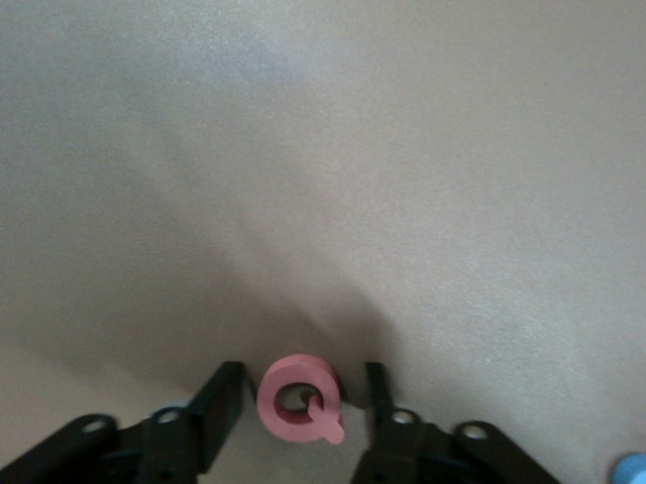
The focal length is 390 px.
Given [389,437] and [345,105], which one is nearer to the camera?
[389,437]

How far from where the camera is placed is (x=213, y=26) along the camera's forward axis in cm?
13.3

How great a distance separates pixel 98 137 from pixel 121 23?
0.039m

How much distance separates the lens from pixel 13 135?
0.448 ft

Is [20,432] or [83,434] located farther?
[20,432]

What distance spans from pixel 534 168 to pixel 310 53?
9.0 centimetres

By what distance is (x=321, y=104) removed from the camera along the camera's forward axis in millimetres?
137

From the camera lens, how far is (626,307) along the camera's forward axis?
0.149 meters

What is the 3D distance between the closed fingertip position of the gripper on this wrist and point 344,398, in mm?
21

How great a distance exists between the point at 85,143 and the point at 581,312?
0.194 m

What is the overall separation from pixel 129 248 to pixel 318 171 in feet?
0.245

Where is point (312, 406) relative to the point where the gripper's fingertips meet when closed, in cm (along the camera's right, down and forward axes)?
(0.5, -0.2, -1.7)

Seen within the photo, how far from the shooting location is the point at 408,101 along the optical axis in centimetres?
13.7

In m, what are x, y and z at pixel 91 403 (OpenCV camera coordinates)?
(-0.091, 0.061, 0.151)

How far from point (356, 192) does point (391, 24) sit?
58 millimetres

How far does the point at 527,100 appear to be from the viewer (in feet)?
0.453

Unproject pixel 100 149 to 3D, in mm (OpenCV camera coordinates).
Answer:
(-80, -34, 138)

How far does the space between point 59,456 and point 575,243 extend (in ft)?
0.573

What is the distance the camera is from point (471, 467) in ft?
0.330

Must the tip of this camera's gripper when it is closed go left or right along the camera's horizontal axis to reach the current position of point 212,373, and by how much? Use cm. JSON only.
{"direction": "left", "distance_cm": 3.3}

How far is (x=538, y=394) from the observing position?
0.504 feet

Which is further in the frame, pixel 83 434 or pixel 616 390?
pixel 616 390

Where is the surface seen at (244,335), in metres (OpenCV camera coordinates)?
(-0.031, 0.034, 0.148)

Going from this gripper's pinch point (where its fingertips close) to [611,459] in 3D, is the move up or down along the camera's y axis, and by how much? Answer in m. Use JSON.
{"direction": "down", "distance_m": 0.025}

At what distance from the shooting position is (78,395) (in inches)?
5.92
